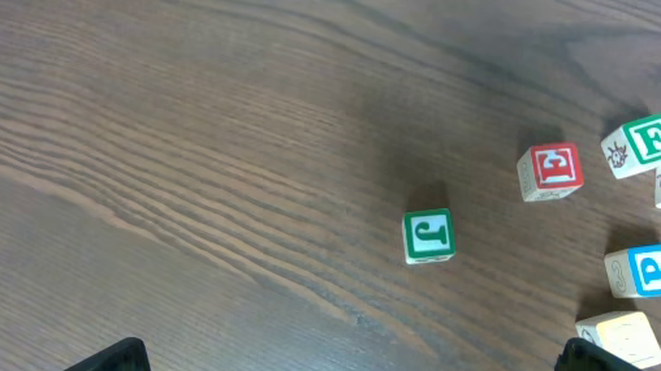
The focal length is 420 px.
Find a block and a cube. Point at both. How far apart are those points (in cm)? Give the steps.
Block: pixel (642, 142), depth: about 27.2 cm
Cube: pixel (620, 331), depth: about 24.8 cm
Difference in the image plane: about 12.0 cm
Depth difference = 27.2 - 24.8 = 2.4 cm
Straight-line distance = sqrt(difference in the image plane^2 + depth difference^2) = sqrt(12.0^2 + 2.4^2) = 12.2 cm
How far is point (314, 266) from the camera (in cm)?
30.3
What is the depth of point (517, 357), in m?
0.278
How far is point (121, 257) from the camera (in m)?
0.318
